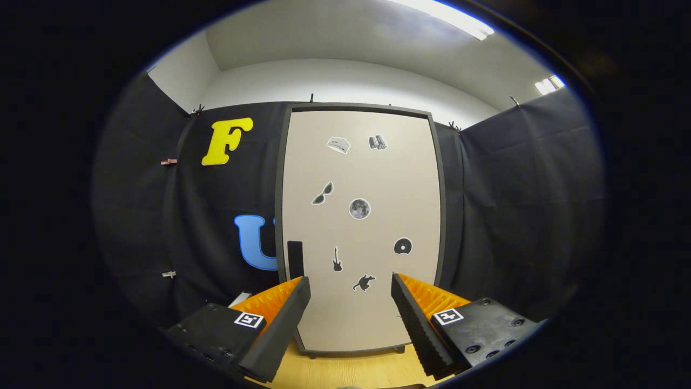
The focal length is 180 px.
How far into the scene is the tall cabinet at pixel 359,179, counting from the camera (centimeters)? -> about 36 cm
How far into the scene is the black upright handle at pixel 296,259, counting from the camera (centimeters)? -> about 33 cm
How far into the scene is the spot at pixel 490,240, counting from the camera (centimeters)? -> about 79 cm
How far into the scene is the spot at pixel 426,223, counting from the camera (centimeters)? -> about 36 cm
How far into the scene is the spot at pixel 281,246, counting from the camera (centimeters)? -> about 33 cm
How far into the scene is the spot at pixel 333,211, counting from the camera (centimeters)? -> about 35 cm
